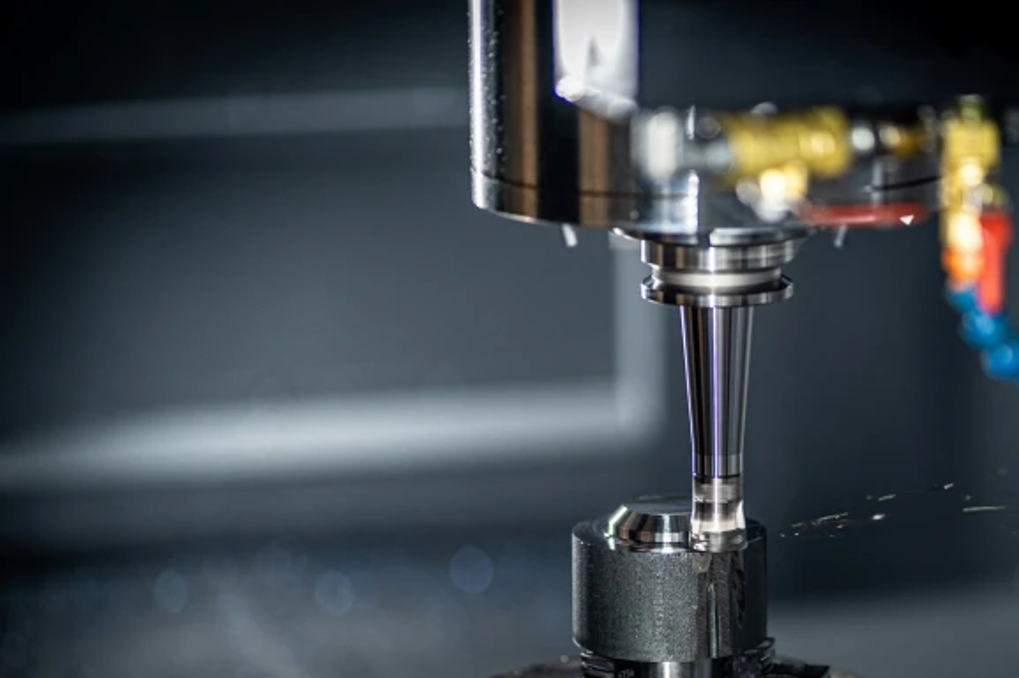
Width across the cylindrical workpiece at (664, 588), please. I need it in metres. 0.08 meters
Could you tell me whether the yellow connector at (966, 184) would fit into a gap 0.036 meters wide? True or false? True
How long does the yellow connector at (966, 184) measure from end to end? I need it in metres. 0.07 meters
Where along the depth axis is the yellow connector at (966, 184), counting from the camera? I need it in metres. 1.12 meters
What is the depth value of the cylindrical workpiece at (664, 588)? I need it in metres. 1.28 meters
